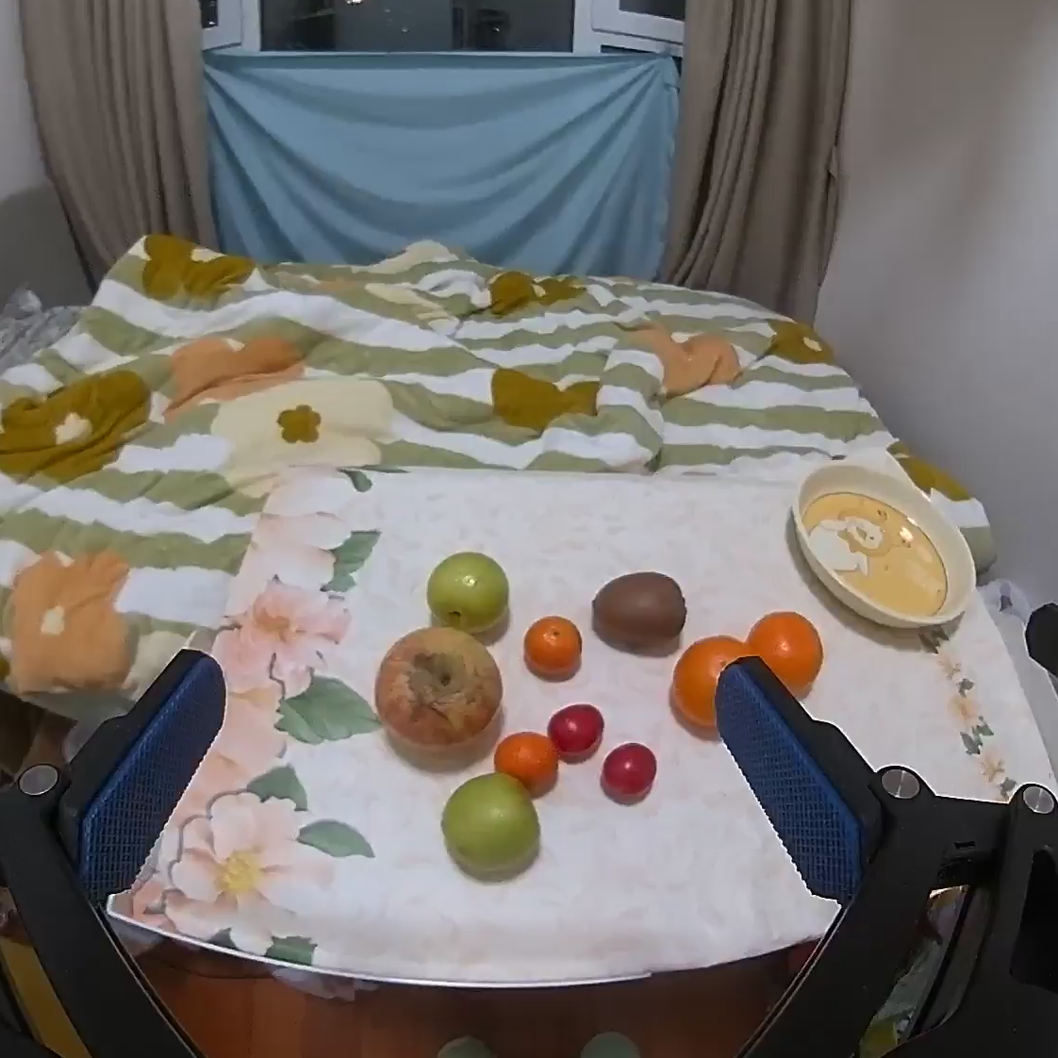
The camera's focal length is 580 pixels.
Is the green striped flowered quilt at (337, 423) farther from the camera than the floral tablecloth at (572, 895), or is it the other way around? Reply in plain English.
The green striped flowered quilt, I'd say.
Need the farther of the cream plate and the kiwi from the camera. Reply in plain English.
The cream plate is the farther one.
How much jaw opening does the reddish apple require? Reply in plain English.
My estimate is 69 mm.
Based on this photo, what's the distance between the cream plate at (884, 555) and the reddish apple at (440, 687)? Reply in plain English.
I get 415 mm.
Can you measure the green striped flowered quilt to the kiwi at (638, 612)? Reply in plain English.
That's roughly 607 mm.
